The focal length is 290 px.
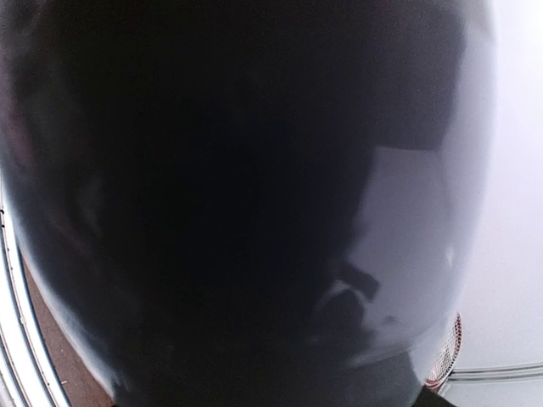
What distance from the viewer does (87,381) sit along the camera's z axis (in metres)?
0.202

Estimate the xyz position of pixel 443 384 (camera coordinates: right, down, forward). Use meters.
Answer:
(0.451, 0.492, 0.574)

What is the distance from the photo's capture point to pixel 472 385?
0.527m

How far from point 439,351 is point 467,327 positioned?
0.441 feet

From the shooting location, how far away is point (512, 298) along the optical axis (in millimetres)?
476

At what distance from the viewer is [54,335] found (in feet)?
0.657

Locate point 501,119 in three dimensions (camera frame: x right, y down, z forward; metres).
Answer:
(0.465, -0.171, 0.450)

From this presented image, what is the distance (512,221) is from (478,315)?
25.0cm

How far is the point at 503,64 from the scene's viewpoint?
409 millimetres

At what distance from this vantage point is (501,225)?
1.604 feet

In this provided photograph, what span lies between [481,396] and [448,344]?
0.616ft

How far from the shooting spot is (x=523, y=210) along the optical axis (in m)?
0.446

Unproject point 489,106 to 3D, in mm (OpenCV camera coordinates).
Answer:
(417, -186, 431)

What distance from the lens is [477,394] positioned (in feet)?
1.590

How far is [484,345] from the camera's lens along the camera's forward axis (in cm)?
53.2

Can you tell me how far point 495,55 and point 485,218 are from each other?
0.344 meters
